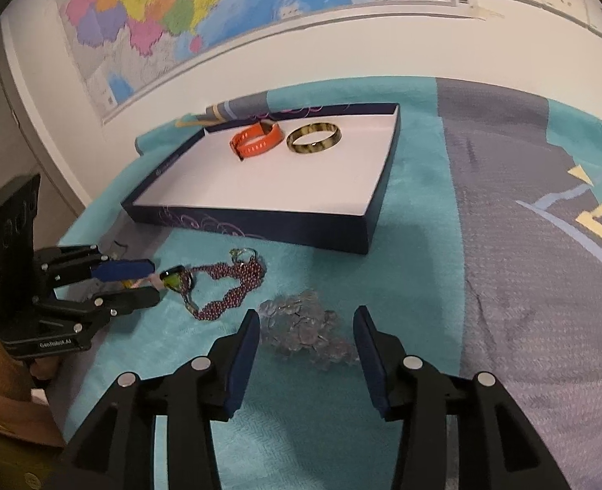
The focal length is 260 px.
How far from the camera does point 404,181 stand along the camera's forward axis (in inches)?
7.57

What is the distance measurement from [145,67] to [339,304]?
24.11 inches

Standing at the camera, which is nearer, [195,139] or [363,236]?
[363,236]

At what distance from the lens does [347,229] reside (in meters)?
0.14

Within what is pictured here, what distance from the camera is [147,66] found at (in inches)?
15.09

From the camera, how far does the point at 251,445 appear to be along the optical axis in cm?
9.5

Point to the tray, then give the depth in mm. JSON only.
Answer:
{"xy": [262, 230], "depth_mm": 179}

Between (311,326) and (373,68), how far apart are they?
1.118 feet

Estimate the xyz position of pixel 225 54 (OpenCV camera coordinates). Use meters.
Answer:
(-0.130, -0.325, 0.337)

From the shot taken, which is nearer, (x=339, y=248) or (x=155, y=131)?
(x=339, y=248)

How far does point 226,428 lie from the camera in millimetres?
104

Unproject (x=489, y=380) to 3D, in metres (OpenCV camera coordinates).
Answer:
(0.062, 0.044, 0.058)

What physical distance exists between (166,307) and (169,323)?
1.6cm

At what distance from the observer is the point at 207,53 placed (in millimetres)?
339

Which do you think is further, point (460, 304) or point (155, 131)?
point (155, 131)

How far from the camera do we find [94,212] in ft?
1.27

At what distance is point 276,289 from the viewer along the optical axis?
157 mm

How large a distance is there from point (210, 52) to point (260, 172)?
11.74 inches
